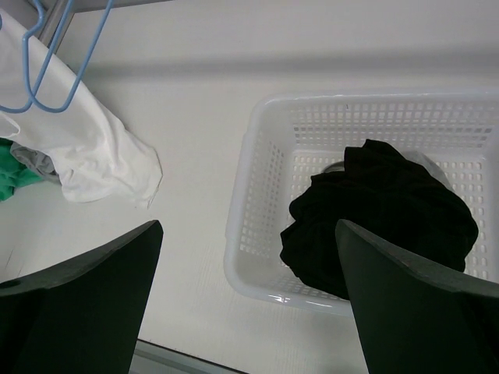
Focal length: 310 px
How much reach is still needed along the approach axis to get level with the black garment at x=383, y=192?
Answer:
Around 11.1 cm forward.
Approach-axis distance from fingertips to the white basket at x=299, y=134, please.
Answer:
Around 27.7 cm to go.
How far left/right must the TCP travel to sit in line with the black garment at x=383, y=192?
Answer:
Best guess: 13.6 cm to the right.
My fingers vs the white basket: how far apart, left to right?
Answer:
Probably 7.4 cm to the right.
